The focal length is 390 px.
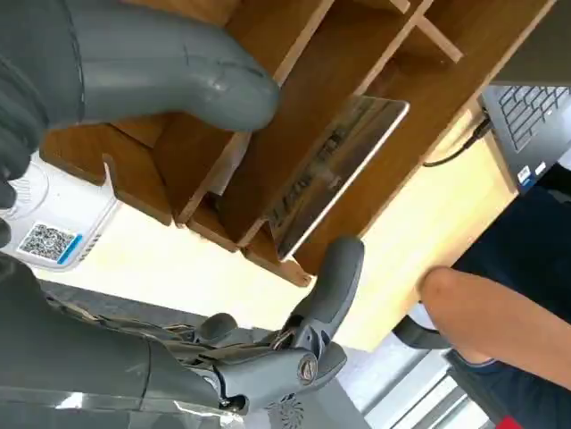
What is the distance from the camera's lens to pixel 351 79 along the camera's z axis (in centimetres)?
13.6

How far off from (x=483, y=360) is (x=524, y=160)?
26.7 centimetres

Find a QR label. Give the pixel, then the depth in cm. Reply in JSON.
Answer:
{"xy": [53, 234], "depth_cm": 20.3}

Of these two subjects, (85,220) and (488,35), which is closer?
(488,35)

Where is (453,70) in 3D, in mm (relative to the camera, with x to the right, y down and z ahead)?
(62, -53, 143)

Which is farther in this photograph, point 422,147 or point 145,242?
point 145,242

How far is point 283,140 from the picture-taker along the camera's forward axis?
0.148m

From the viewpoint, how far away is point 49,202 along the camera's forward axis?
19.4 centimetres

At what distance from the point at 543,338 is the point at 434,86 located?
1.367ft

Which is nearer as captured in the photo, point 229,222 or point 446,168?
point 229,222

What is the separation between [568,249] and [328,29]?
632 mm

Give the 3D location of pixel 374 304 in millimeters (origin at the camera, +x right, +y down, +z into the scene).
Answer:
(113, 115, 495)

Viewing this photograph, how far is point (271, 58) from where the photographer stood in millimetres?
132

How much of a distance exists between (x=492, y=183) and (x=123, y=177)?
0.459 meters

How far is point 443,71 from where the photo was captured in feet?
0.477

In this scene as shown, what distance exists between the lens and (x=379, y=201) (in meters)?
0.146

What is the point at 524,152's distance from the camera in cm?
44.3

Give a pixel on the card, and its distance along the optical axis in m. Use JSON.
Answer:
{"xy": [334, 170], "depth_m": 0.116}

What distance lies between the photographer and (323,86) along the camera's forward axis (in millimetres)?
144
